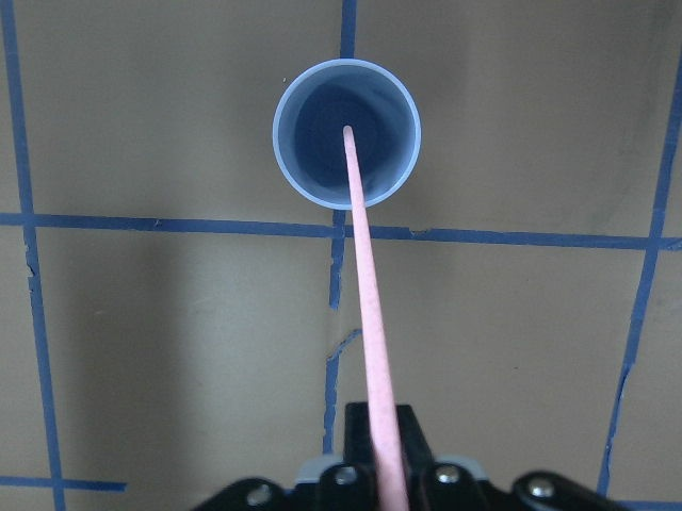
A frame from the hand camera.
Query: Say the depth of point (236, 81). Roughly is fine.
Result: 14 inches
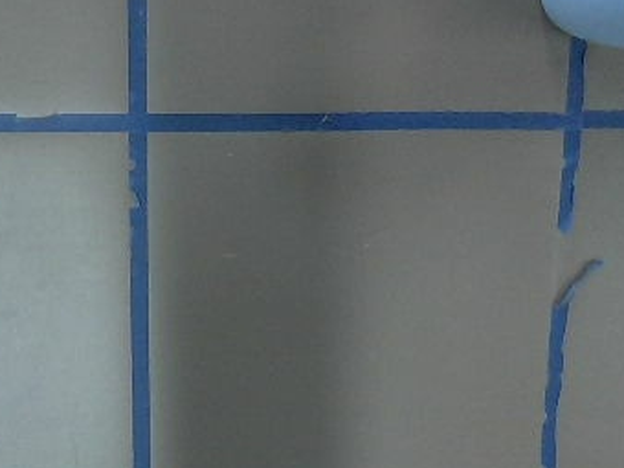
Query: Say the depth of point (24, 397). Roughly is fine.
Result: 19 inches
